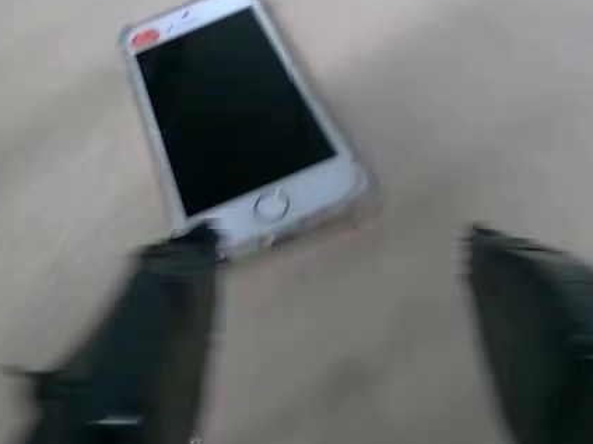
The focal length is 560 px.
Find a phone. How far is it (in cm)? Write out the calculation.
Location: (255, 161)
Endpoints: (155, 153), (308, 91)
Span in pixels = sqrt((308 - 155)^2 + (153 - 91)^2) = 165 px
True span ≈ 5.6 cm
Depth = focal length * true span / span in pixels = 560 * 5.6 / 165 = 19.0 cm
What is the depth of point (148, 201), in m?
0.185
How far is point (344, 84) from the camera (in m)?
0.190
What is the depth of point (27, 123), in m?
0.214
